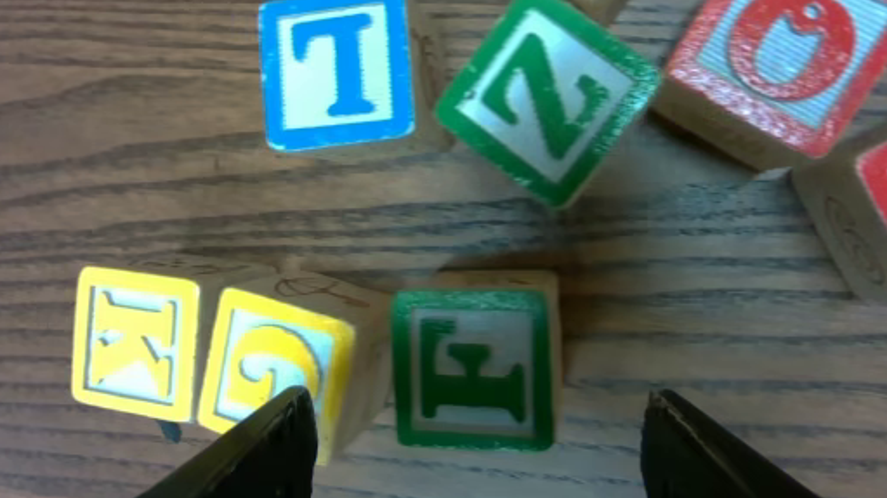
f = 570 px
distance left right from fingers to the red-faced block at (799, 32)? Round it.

Right: 2 in.

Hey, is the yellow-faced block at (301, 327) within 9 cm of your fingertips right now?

Yes.

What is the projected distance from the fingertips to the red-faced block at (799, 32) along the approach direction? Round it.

About 1 in.

